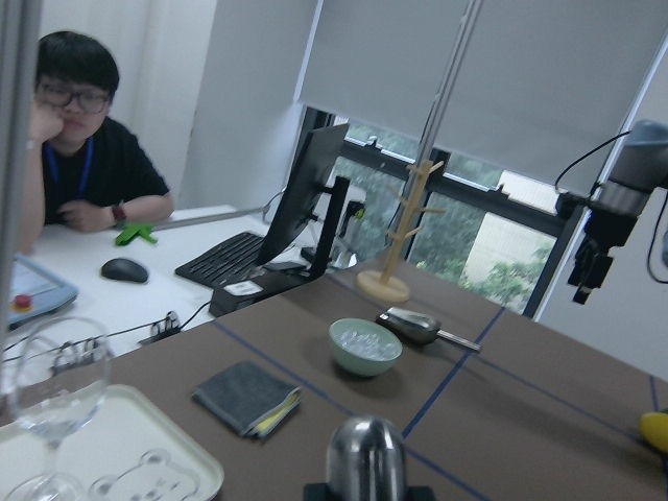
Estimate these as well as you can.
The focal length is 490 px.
depth reading for the point at column 93, row 134 ... 1.32 meters
larger camera distance the point at column 234, row 183 or the point at column 355, row 456 ... the point at column 234, row 183
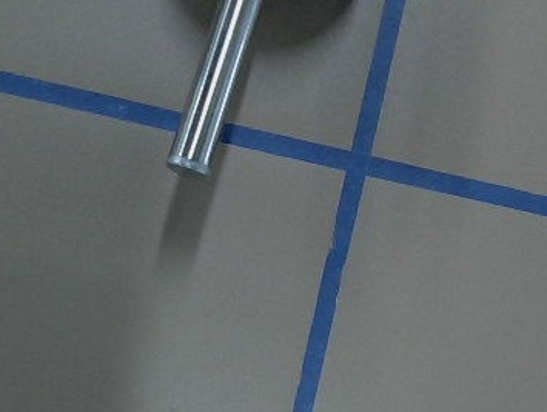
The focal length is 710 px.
depth reading for the point at column 119, row 341 ... 0.34 meters
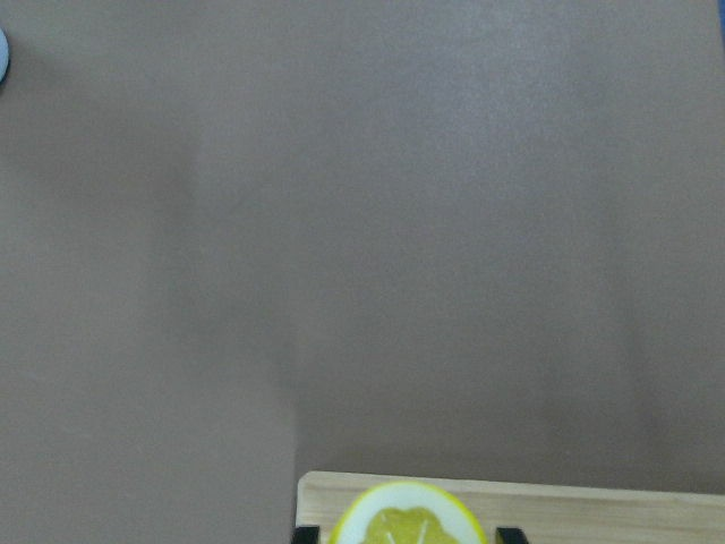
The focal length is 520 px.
depth reading for the point at column 369, row 166 ... 0.26 meters
